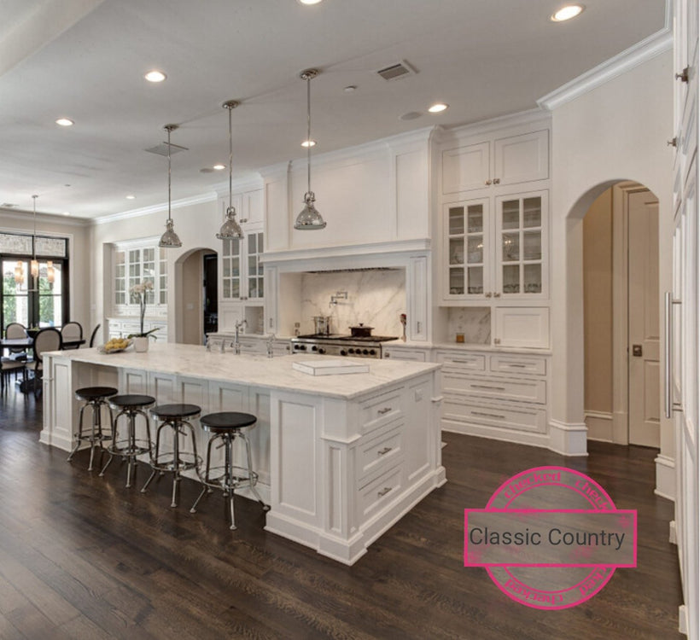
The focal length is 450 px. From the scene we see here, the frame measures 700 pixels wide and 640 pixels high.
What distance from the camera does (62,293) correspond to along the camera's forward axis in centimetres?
936

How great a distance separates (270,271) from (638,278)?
165 inches

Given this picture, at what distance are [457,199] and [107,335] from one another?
26.3 feet

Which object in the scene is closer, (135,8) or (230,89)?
(135,8)

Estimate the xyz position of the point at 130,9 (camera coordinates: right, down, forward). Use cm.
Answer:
(-129, -182, 266)

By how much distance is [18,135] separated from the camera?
4680 millimetres

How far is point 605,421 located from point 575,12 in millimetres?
3441

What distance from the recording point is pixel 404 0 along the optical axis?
2.62 m

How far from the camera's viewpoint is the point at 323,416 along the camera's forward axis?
249 cm

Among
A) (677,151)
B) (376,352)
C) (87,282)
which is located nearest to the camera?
(677,151)

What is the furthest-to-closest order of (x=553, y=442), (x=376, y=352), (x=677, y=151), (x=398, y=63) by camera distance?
1. (x=376, y=352)
2. (x=553, y=442)
3. (x=398, y=63)
4. (x=677, y=151)

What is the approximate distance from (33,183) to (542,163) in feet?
22.3

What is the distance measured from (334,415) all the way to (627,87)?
10.7ft

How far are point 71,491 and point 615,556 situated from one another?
3.57 meters

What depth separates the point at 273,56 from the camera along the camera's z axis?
3.20 metres

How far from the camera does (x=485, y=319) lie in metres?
4.94

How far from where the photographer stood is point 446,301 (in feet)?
15.8

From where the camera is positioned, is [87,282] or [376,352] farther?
[87,282]

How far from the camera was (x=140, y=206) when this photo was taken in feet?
27.3

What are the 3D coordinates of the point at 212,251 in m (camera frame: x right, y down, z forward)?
(-2.48, -1.23, 8.12)

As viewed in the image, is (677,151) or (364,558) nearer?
(677,151)

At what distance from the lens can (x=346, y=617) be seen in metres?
1.95

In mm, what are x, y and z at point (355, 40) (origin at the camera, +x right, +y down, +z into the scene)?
(37, -1856, 3004)
